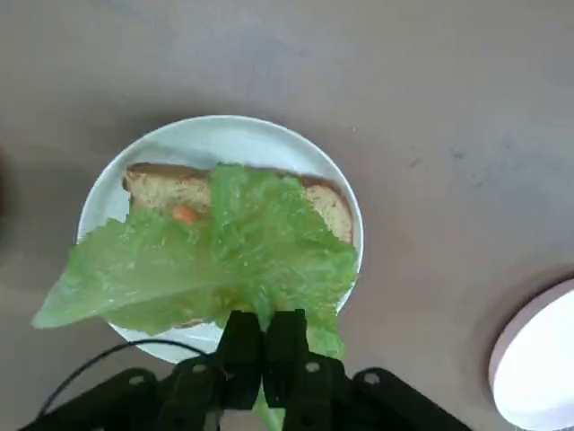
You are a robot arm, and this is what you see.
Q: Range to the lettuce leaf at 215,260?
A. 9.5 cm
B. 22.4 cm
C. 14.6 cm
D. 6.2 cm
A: C
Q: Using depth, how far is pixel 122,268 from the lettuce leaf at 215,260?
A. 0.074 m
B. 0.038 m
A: B
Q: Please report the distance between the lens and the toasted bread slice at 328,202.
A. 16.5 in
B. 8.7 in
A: B
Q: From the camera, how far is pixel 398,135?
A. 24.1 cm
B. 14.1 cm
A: A
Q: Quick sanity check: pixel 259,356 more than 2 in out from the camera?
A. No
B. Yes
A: B
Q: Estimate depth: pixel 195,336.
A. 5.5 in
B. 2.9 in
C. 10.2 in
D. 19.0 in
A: C
